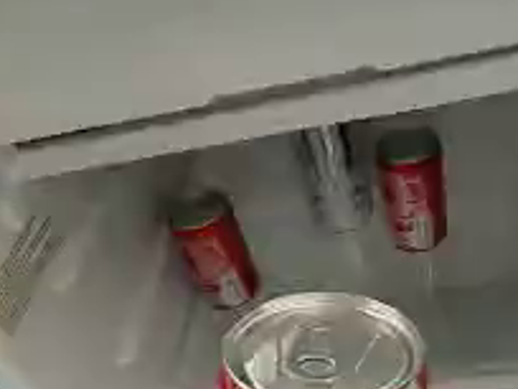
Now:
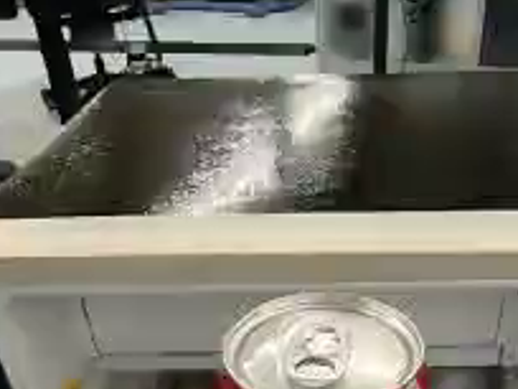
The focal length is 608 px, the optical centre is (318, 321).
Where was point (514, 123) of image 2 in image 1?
out of view
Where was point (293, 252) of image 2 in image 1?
out of view
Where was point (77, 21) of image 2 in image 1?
out of view
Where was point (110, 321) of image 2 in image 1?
out of view
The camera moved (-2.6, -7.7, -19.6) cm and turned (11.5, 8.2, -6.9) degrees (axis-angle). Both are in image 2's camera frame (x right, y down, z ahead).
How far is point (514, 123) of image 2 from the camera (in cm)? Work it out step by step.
Match in image 1: out of view, so can't triangulate
Depth by eye ≈ 52.2 cm
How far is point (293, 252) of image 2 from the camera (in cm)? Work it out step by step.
Match in image 1: out of view, so can't triangulate
Depth by eye ≈ 35.3 cm
